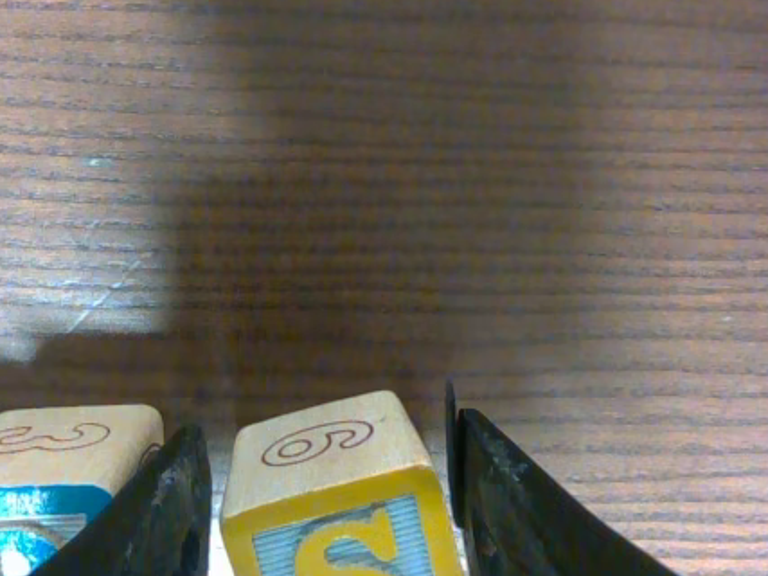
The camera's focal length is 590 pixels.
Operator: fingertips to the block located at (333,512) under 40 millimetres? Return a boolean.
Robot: true
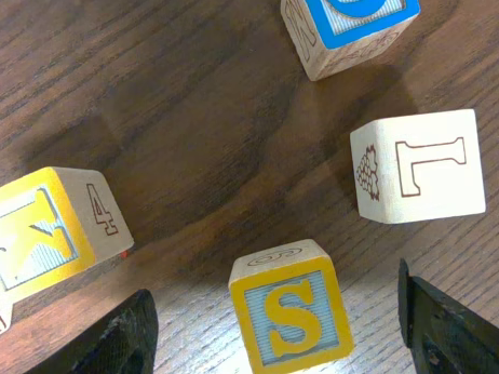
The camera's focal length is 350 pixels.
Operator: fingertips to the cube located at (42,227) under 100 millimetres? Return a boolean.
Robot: true
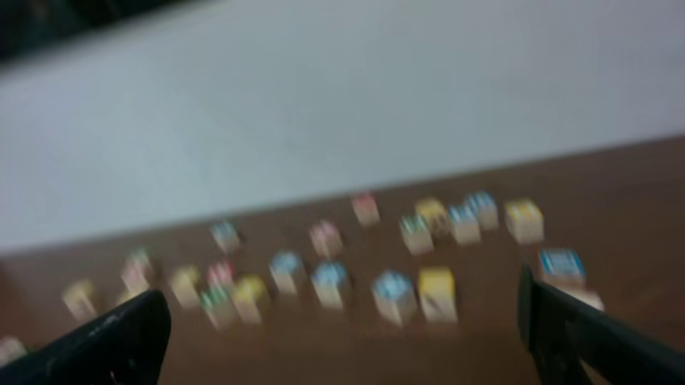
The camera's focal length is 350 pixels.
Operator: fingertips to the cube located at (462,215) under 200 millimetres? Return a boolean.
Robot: false
